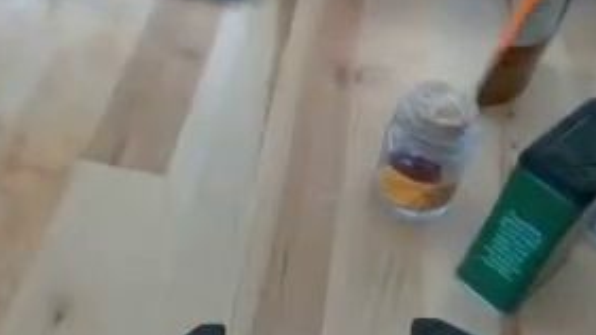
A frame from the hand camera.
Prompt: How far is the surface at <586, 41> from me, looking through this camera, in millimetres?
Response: 474

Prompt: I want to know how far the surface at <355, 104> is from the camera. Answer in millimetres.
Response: 399

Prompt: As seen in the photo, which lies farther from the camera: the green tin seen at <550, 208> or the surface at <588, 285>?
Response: surface at <588, 285>

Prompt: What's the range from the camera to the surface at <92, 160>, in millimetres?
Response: 344

